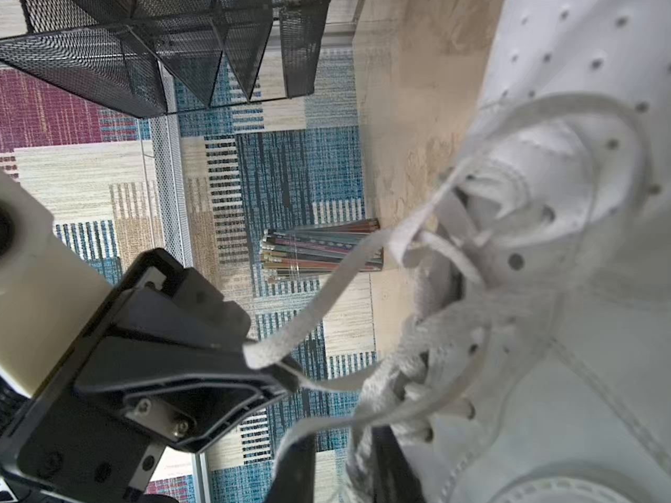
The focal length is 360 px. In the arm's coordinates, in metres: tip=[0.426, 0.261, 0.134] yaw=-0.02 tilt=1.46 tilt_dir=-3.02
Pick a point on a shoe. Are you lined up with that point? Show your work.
Shoe: at (612, 400)
Going straight down, the gripper lands at: (445, 430)
Offset right in the image ≈ 0.010 m
Offset up in the image ≈ 0.022 m
Image right, in the arm's axes = (cos(yaw), sin(yaw)) = (cos(-0.02), sin(-0.02)) = (1.000, -0.020)
Image up, in the arm's axes = (-sin(yaw), cos(yaw)) = (0.020, 1.000)
Move = offset right × image right + offset up × image up = 0.010 × (1.000, -0.020) + 0.022 × (0.020, 1.000) = (0.010, 0.022) m
Target = tip + move = (0.426, 0.261) + (0.010, 0.022) = (0.436, 0.283) m
Length of the move = √(0.010² + 0.022²) = 0.024 m
Lined up (within 0.02 m)? 0.024 ≥ 0.02, so no
